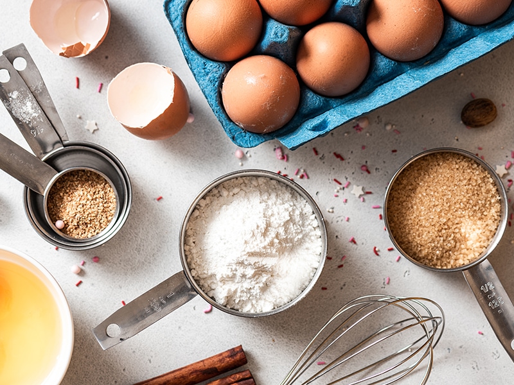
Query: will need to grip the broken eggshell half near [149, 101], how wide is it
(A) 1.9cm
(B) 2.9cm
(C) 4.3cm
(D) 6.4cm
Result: C
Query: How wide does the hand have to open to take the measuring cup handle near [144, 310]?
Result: 1.6cm.
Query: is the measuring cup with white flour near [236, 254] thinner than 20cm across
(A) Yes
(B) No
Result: A
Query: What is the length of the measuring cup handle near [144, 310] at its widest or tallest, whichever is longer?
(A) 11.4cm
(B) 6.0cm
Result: B
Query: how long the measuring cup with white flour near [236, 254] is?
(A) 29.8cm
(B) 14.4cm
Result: B
